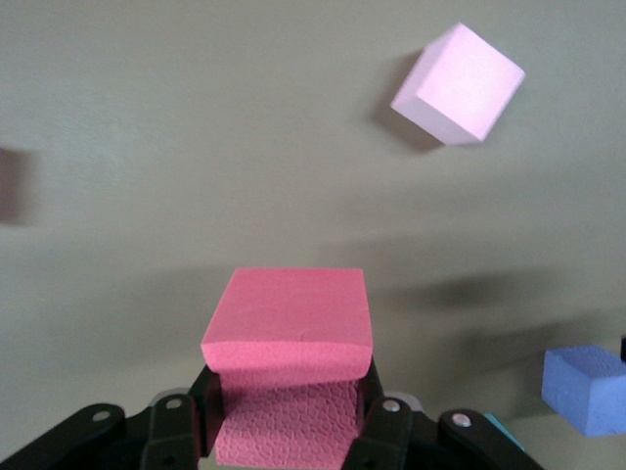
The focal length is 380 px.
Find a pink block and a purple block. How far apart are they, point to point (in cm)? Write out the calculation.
Pink block: pixel (457, 90), depth ≈ 27.6 cm
Purple block: pixel (583, 387), depth ≈ 35.0 cm
Difference across the image ≈ 28.6 cm
Depth difference = 35.0 − 27.6 = 7.4 cm
Total distance = √(difference across the image² + depth difference²) = √(28.6² + 7.4²) = 29.5 cm
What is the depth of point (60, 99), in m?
0.298
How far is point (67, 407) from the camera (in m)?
0.347
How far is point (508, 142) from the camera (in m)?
0.349
